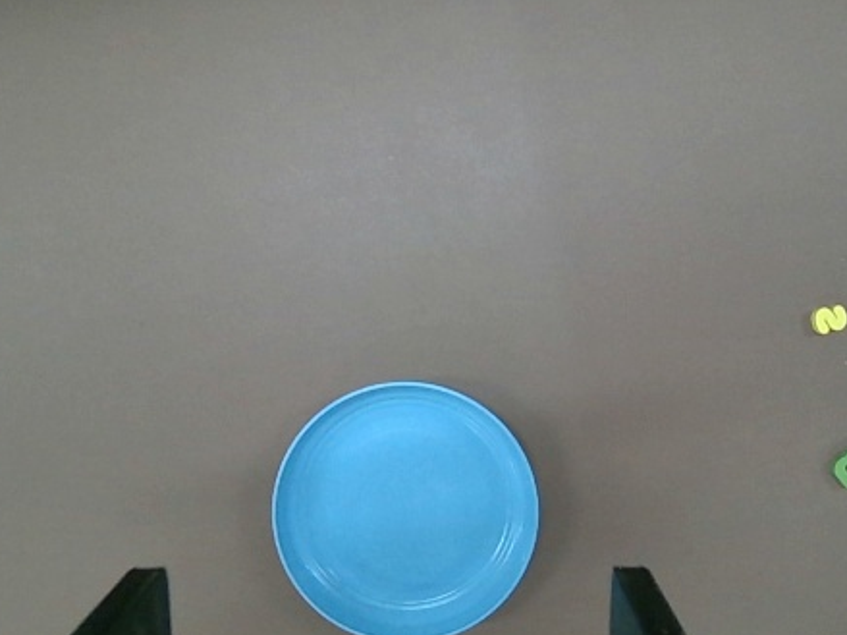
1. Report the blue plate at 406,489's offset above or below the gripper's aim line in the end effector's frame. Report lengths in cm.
11.8cm down.
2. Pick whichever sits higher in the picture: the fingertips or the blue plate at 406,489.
The blue plate at 406,489.
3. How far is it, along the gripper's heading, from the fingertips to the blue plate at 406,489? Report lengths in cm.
39.8cm forward.
